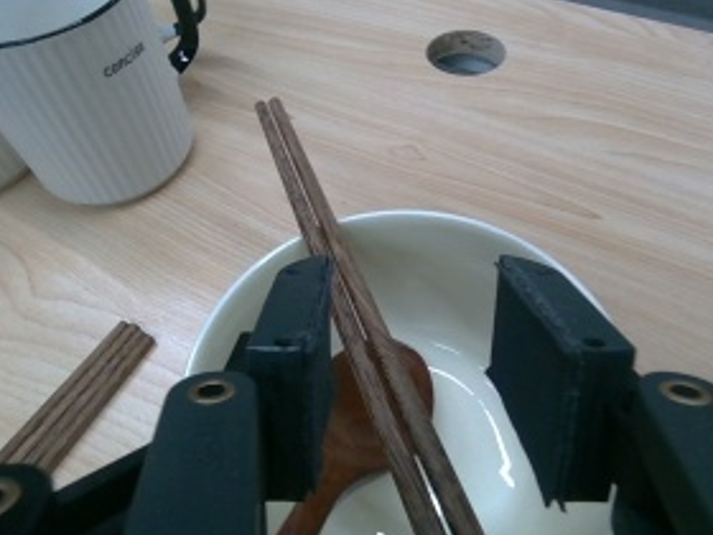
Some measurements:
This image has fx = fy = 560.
Please tell me the depth of the white bowl at (439,276) as seen from the camera.
(a) 905mm (b) 538mm (c) 191mm (d) 320mm
(c)
Which has the lower depth value, the point at (304,396) or the point at (42,24)?
(a) the point at (42,24) (b) the point at (304,396)
(b)
What's the range from the camera to the point at (584,159)?
(a) 445mm (b) 284mm
(b)
does the camera sit more than 200mm from the point at (92,235)
(a) No (b) Yes
(b)
How far away does the point at (375,11) sit from the point where this was shot?
(a) 384mm (b) 1479mm (c) 196mm (d) 754mm
(a)
